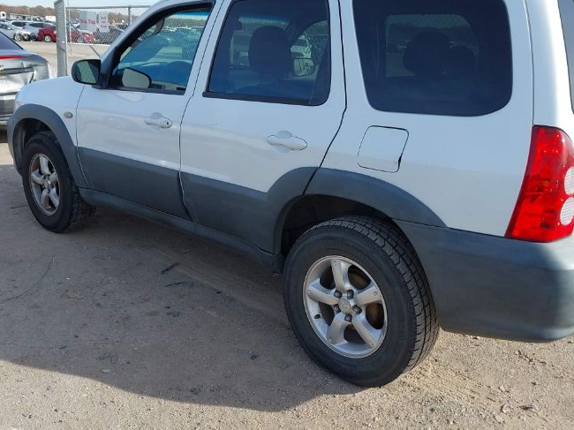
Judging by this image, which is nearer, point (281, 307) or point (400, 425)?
point (400, 425)

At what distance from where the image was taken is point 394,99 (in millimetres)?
2757

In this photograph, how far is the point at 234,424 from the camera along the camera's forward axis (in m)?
2.80

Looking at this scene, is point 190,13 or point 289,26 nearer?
point 289,26

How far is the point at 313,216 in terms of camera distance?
11.1ft

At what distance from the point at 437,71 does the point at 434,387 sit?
1521mm

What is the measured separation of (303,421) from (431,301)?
0.78m

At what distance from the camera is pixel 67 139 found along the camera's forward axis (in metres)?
4.63

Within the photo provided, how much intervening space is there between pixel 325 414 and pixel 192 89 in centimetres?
197

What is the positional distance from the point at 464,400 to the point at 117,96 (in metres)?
2.86

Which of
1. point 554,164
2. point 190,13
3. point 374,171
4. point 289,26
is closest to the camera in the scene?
point 554,164

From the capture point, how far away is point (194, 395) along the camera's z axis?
3000 mm

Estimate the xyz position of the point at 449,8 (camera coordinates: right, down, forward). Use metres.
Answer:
(0.69, -0.88, 2.63)

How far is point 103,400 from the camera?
2.95 m

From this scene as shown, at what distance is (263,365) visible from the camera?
3.25m

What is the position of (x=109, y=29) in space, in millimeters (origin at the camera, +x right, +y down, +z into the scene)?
(-3954, -4145, 13993)

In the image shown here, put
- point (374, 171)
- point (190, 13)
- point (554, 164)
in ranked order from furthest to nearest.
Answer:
1. point (190, 13)
2. point (374, 171)
3. point (554, 164)

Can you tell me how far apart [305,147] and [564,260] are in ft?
4.15

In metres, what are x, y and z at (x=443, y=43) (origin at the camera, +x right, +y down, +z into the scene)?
(0.67, -0.73, 2.64)

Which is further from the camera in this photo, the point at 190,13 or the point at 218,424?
the point at 190,13

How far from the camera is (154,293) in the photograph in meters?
4.06

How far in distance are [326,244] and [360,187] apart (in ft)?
1.16

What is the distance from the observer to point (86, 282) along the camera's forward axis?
4.20m
